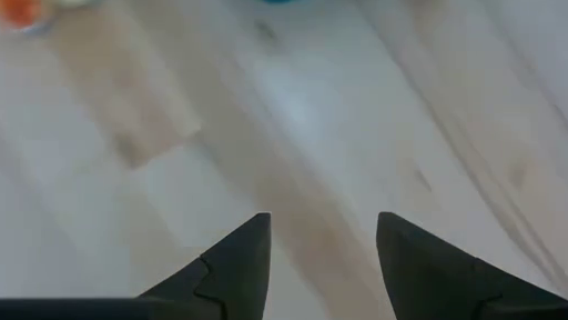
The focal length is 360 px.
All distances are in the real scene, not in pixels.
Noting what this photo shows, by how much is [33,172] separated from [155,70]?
0.264ft

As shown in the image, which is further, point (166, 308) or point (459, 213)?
point (459, 213)

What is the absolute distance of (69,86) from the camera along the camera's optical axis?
19.0cm

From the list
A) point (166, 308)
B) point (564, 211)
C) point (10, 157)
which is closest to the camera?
point (166, 308)

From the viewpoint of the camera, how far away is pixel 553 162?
21.0 cm

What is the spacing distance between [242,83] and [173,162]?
0.056 metres

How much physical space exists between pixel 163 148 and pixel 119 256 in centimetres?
5.9

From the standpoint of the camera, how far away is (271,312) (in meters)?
0.187

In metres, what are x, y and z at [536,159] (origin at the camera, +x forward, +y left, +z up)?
(0.209, -0.150, 0.000)

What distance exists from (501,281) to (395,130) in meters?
0.147

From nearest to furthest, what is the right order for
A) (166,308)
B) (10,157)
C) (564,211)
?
(166,308)
(10,157)
(564,211)

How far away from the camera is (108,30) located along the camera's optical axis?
19.4 cm

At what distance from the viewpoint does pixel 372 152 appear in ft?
0.658

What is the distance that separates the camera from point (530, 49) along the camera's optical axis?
0.216 m

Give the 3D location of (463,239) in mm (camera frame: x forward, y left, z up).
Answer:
(200, -101, -45)

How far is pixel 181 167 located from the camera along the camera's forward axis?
0.625ft

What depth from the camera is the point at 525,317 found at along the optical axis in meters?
0.048

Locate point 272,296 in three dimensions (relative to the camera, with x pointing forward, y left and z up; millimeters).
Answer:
(188, 6, -71)

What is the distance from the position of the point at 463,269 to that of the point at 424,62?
167 millimetres

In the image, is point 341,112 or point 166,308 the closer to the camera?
point 166,308

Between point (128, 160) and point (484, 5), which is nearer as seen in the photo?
point (128, 160)

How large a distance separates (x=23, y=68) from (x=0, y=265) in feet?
0.327

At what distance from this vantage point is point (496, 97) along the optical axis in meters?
0.211
